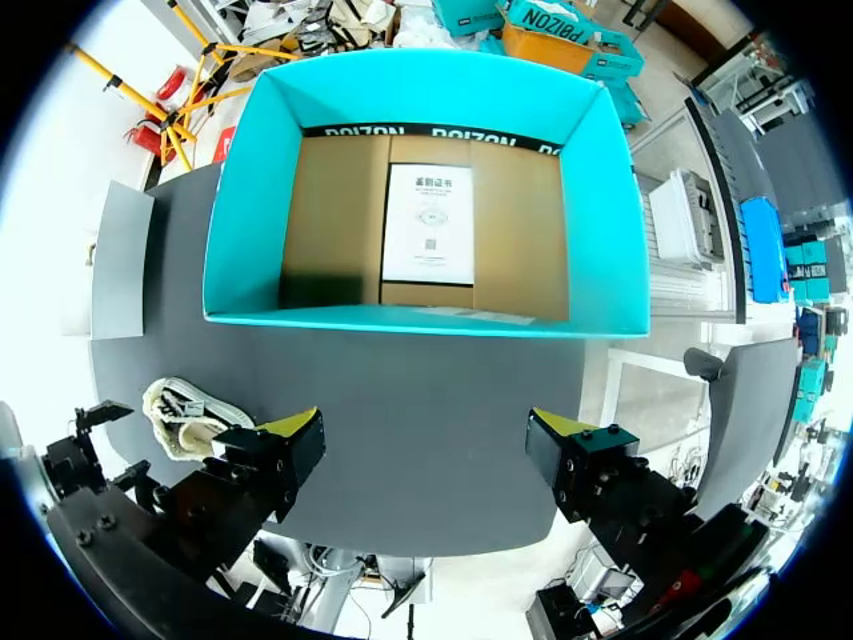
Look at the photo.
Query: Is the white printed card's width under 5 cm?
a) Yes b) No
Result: b
